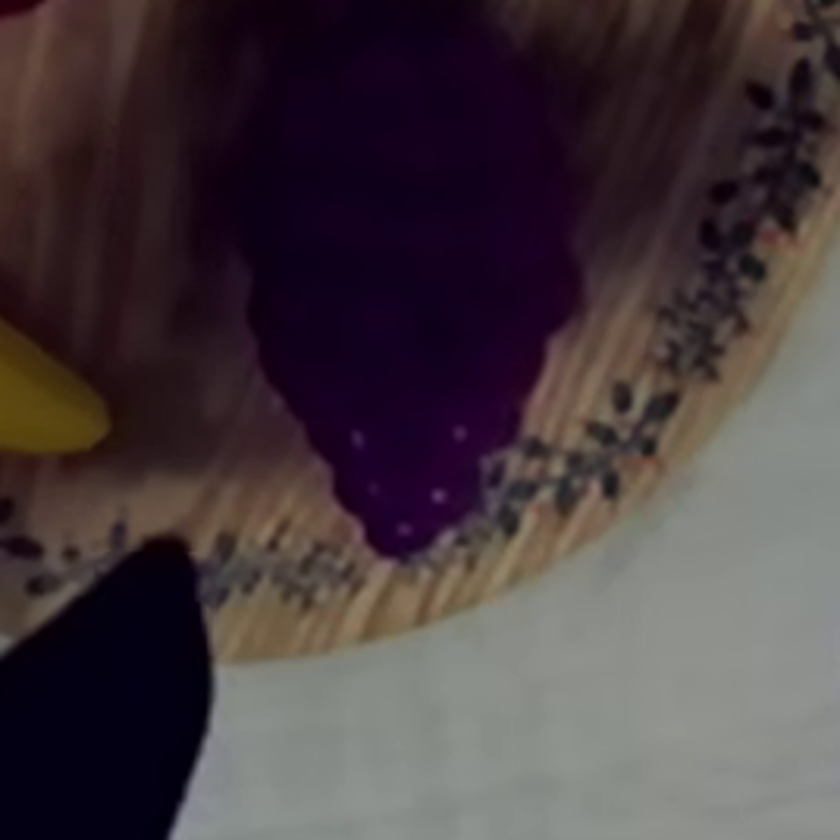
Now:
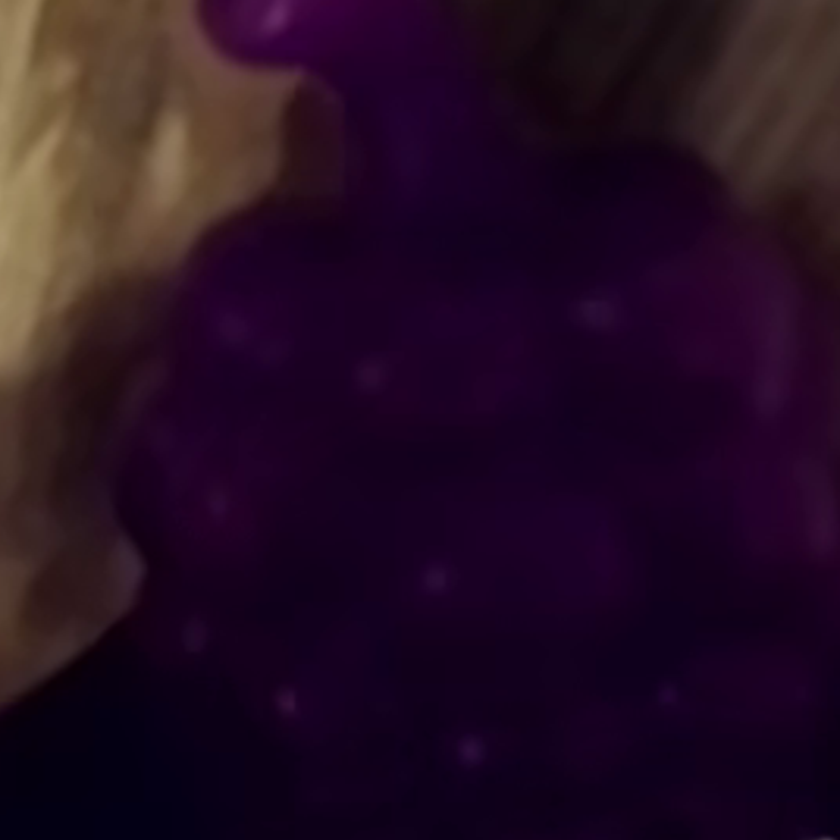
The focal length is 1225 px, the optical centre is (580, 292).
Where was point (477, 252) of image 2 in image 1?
[410, 28]
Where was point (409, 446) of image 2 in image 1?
[394, 98]
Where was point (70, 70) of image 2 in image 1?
[198, 10]
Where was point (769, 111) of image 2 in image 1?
out of view
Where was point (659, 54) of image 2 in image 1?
out of view
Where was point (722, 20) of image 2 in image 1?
out of view
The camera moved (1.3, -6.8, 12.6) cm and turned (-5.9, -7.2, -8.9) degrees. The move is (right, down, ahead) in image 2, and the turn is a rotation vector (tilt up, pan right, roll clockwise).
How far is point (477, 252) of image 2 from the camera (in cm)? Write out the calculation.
Match in image 1: (410, 28)
Lens distortion: small
Corrected for the turn = (410, 28) rotated by (5.9, 7.2, 8.9) degrees = (615, -116)
Shift in y = -116 - 252 = -368 px
Pixels from centre = -116 - 292 = -408 px
Depth = (focal length * move down - pixels from centre * move ahead) / shift = (1225 * (-6.8) - (-408) * 12.6) / (-368) = (-8330 - (-5140.8)) / (-368) = -3189.2 / (-368) = 8.7 cm
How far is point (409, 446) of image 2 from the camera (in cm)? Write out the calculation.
Match in image 1: (394, 98)
Lens distortion: small
Corrected for the turn = (394, 98) rotated by (5.9, 7.2, 8.9) degrees = (589, -46)
Shift in y = -46 - 446 = -492 px
Pixels from centre = -46 - 292 = -338 px
Depth = (focal length * move down - pixels from centre * move ahead) / shift = (1225 * (-6.8) - (-338) * 12.6) / (-492) = (-8330 - (-4258.8)) / (-492) = -4071.2 / (-492) = 8.3 cm
